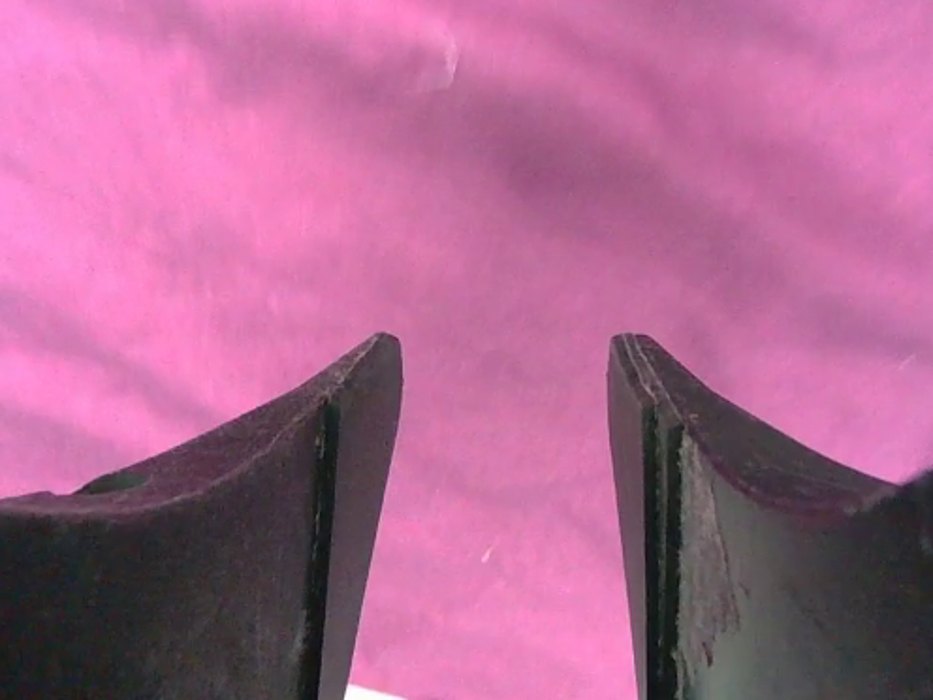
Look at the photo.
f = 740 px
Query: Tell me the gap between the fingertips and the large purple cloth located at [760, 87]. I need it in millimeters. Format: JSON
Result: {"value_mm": 89}
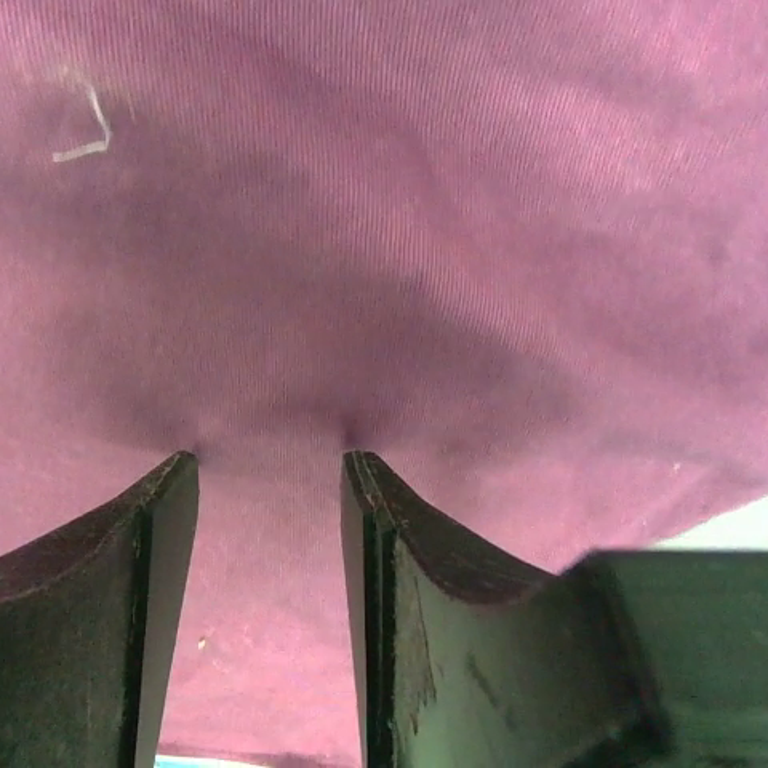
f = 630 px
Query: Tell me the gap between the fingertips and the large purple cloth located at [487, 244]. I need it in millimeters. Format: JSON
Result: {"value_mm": 69}
